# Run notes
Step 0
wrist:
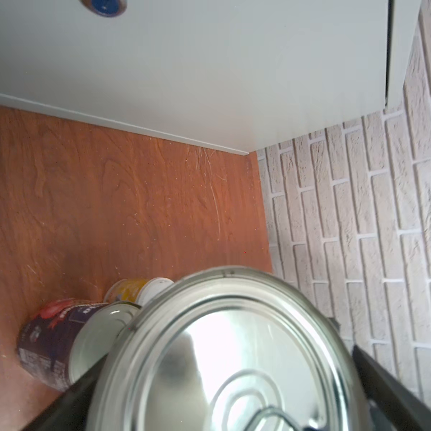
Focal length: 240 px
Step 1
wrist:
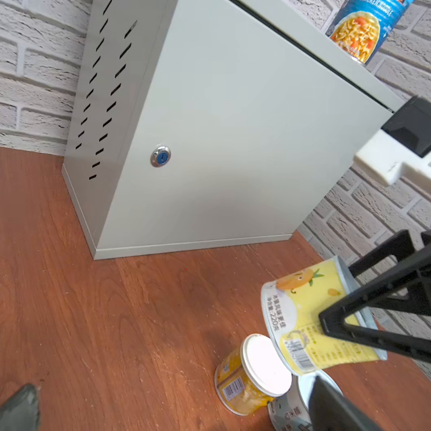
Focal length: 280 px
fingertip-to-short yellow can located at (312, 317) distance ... 14.1 cm
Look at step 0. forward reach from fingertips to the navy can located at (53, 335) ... 7.9 cm
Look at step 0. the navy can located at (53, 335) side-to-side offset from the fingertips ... 14.6 cm to the left
